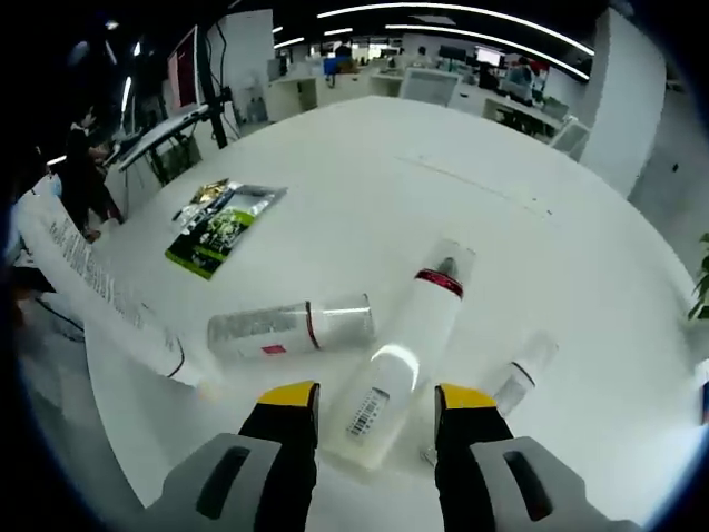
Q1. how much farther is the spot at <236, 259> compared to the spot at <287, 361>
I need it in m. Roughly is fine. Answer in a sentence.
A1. It's 0.07 m deeper.

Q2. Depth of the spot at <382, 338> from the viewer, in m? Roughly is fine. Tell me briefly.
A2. Approximately 0.13 m.

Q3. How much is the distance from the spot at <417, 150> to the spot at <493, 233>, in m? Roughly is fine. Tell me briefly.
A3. 0.23 m

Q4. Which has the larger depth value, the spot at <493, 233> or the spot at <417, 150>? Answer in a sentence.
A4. The spot at <417, 150> is the more distant one.

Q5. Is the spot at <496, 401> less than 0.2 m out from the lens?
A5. Yes

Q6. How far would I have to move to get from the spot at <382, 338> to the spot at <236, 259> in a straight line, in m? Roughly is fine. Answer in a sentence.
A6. I get 0.18 m.

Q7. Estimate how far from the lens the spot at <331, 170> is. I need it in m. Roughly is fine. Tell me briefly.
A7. Approximately 0.33 m.

